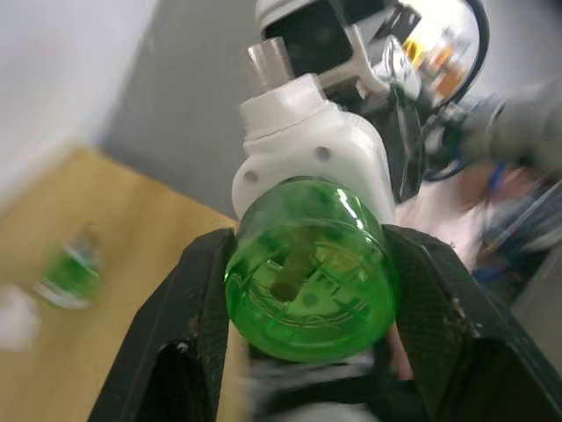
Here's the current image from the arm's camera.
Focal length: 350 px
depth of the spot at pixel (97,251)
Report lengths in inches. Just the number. 14.5
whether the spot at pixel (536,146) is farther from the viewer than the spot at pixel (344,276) yep
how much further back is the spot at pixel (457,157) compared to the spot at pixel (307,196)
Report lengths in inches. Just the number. 7.7
